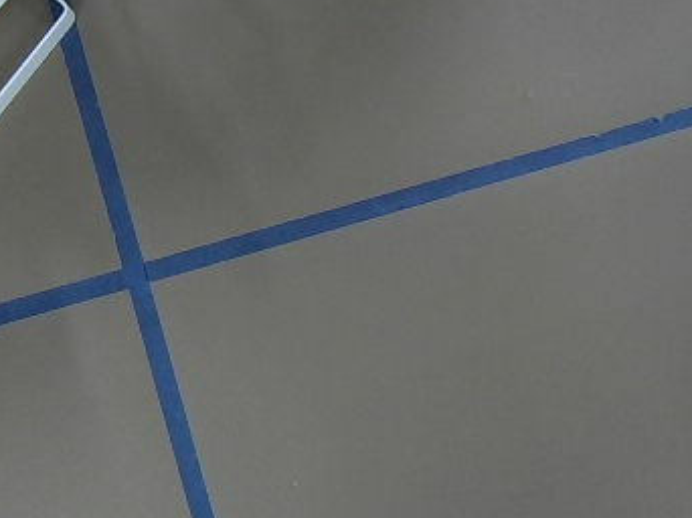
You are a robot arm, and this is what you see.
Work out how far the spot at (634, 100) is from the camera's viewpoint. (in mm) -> 458 mm
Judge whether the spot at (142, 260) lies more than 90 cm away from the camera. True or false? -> false
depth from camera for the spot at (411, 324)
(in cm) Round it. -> 45 cm
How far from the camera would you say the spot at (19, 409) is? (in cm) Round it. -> 45 cm
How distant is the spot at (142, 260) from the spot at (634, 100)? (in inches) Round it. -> 10 in
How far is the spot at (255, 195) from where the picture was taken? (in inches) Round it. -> 18 in
